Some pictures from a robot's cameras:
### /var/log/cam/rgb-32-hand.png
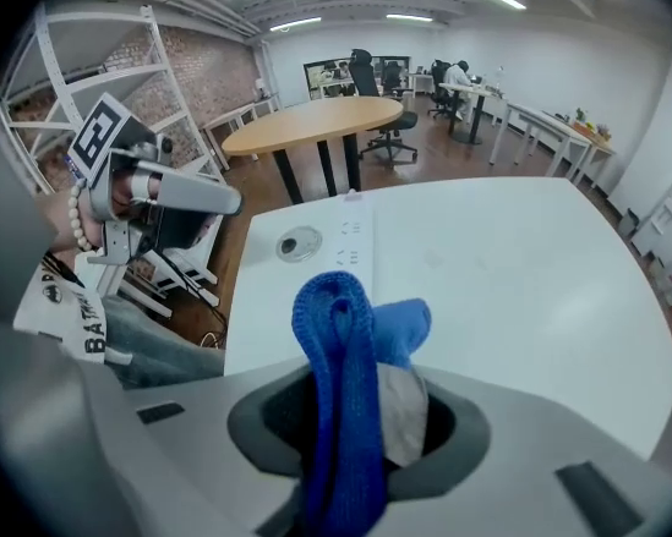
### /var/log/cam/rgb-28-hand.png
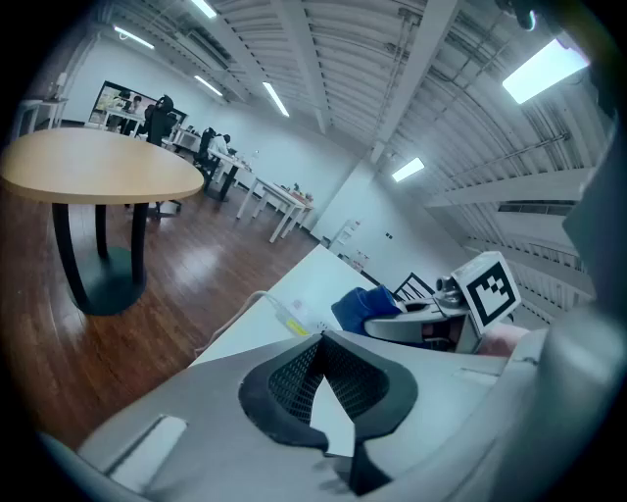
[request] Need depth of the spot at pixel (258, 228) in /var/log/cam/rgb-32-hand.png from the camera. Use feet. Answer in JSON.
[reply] {"result_ft": 1.0}
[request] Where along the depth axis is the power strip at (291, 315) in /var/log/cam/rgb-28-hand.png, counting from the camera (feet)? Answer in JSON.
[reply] {"result_ft": 0.7}
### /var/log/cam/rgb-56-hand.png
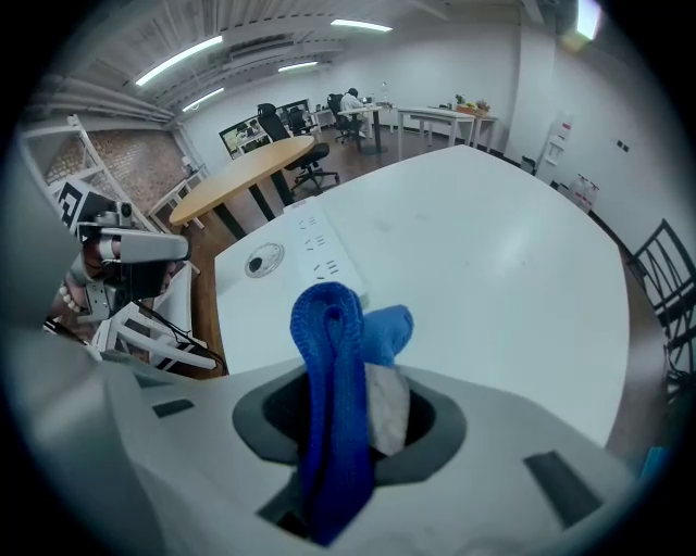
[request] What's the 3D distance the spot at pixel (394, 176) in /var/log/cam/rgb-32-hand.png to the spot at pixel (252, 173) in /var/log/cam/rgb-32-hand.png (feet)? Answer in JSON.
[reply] {"result_ft": 6.2}
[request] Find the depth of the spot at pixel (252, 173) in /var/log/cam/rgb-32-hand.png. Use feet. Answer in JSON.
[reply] {"result_ft": 7.5}
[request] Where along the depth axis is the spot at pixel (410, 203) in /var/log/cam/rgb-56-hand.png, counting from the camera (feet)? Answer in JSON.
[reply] {"result_ft": 0.8}
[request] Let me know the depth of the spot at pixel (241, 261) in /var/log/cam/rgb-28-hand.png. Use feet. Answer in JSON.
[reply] {"result_ft": 4.9}
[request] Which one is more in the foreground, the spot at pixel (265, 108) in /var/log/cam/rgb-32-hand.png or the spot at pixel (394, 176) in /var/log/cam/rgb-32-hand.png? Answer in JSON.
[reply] {"result": "spot at pixel (394, 176) in /var/log/cam/rgb-32-hand.png"}
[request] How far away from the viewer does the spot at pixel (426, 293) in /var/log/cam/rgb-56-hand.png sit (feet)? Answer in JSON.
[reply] {"result_ft": 0.5}
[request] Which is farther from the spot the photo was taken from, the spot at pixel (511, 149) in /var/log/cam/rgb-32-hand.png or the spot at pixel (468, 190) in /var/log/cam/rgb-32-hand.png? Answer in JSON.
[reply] {"result": "spot at pixel (511, 149) in /var/log/cam/rgb-32-hand.png"}
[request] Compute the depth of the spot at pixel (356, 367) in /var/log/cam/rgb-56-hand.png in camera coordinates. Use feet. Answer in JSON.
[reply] {"result_ft": 0.2}
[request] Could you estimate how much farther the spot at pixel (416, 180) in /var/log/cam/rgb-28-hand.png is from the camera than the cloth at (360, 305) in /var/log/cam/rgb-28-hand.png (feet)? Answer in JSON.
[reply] {"result_ft": 8.9}
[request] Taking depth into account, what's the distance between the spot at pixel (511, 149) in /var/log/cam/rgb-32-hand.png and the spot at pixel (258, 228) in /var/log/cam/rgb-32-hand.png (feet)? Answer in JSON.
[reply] {"result_ft": 11.2}
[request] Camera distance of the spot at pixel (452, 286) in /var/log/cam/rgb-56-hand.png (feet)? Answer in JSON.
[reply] {"result_ft": 0.5}
